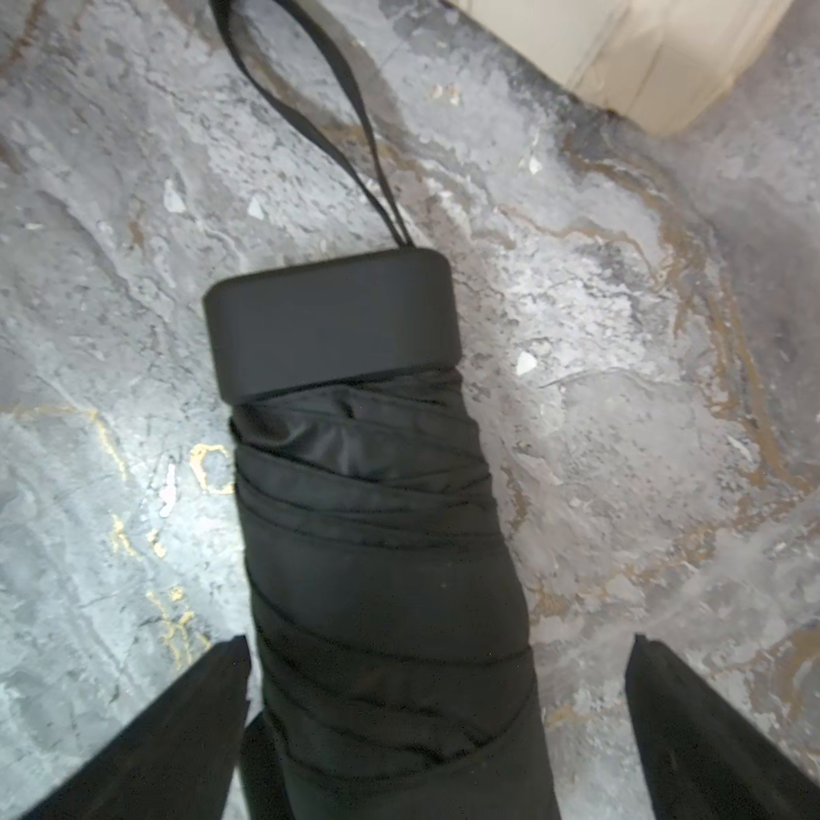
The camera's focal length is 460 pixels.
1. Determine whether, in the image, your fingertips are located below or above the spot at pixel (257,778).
Above
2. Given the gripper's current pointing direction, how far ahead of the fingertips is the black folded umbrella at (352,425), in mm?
Approximately 19mm
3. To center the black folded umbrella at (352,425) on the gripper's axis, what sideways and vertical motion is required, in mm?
Left: 19mm / up: 43mm
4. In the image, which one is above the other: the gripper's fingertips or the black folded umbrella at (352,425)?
The black folded umbrella at (352,425)
